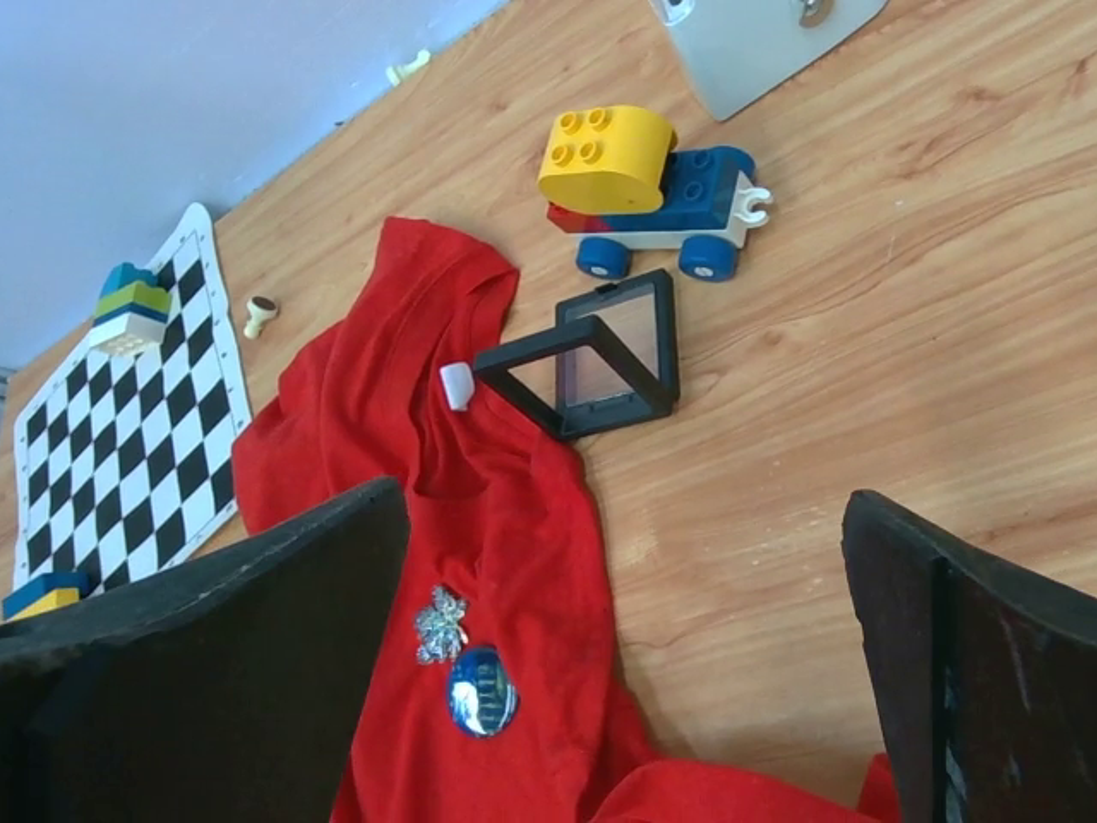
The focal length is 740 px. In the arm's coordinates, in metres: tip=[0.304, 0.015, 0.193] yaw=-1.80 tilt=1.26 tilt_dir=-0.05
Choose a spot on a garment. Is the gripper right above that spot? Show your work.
Garment: pixel (357, 424)
Spot straight below the gripper: (861, 578)
Gap right in the picture ≈ -0.266 m
Gap up in the picture ≈ 0.097 m
Picture right, in the arm's axes = (cos(yaw), sin(yaw)) = (cos(-1.80), sin(-1.80)) = (-0.227, -0.974)
Picture up, in the arm's axes = (-sin(yaw), cos(yaw)) = (0.974, -0.227)
Move = gap right × picture right + gap up × picture up = -0.266 × (-0.227, -0.974) + 0.097 × (0.974, -0.227) = (0.155, 0.237) m
Goal = tip + move = (0.304, 0.015) + (0.155, 0.237) = (0.459, 0.252) m
Distance to move = √(0.155² + 0.237²) = 0.283 m
Lined up (within 0.02 m)? 0.283 ≥ 0.02, so no
